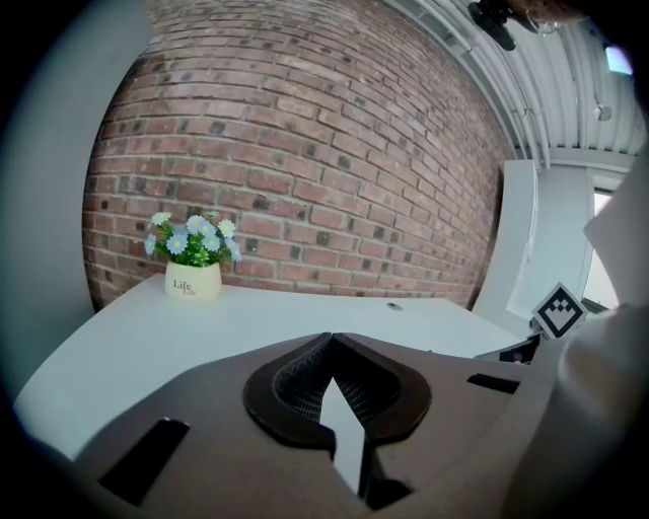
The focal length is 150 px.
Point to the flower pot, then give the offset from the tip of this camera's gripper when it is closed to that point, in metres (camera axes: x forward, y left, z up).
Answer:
(193, 276), offset (0.126, 0.265, 0.021)

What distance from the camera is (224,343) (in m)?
0.194

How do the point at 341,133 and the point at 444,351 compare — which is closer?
the point at 444,351

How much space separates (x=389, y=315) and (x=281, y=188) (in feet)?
1.543

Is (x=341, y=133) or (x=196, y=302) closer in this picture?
(x=196, y=302)

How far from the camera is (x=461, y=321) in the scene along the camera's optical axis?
0.461 metres

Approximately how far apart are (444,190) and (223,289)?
2.971 feet

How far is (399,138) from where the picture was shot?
43.1 centimetres

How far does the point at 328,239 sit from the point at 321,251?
4.0 cm

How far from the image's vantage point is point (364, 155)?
414mm

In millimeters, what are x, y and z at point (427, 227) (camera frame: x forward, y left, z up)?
(578, -419, 134)

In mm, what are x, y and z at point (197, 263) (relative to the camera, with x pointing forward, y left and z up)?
(231, 240, -7)

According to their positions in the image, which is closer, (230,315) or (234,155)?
(230,315)

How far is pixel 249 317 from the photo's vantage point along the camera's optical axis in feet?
0.895

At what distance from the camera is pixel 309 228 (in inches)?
16.57

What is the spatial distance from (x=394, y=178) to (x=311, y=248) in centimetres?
37.1

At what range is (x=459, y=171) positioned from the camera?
576 millimetres

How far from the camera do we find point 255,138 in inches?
12.19
